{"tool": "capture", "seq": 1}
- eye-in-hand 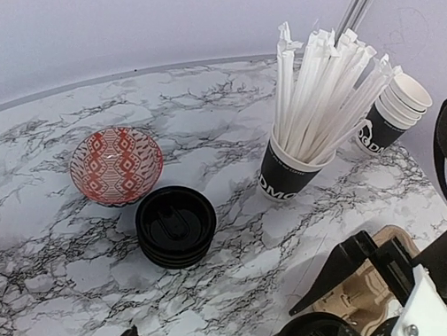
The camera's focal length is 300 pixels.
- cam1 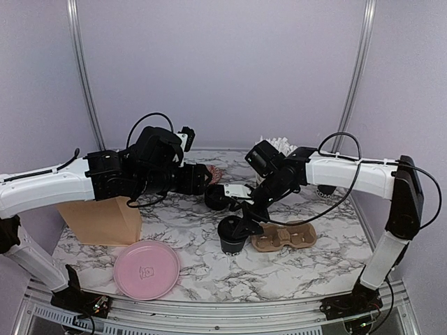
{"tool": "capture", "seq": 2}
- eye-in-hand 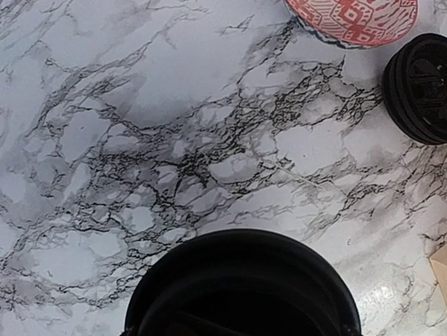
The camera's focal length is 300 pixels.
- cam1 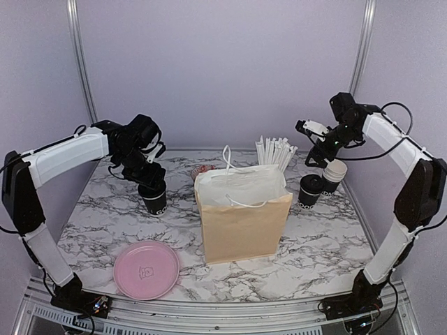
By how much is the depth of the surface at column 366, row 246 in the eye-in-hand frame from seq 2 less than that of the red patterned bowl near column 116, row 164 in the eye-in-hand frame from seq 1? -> 17 centimetres
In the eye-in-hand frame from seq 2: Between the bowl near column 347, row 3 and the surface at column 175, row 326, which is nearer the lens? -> The surface at column 175, row 326
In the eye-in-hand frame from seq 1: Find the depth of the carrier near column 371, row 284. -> 33 centimetres
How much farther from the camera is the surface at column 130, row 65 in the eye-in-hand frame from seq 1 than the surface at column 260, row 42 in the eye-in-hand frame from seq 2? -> 31 centimetres
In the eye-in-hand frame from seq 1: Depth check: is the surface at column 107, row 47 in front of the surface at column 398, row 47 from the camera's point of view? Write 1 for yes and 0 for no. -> 1
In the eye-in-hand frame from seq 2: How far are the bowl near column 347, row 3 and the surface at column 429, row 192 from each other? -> 19 centimetres
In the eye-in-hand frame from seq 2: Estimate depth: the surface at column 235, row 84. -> 25 centimetres
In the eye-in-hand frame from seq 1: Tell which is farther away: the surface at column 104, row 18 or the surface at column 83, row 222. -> The surface at column 104, row 18
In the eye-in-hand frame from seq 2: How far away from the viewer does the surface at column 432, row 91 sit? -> 20 centimetres
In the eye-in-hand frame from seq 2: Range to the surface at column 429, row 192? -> 23 centimetres
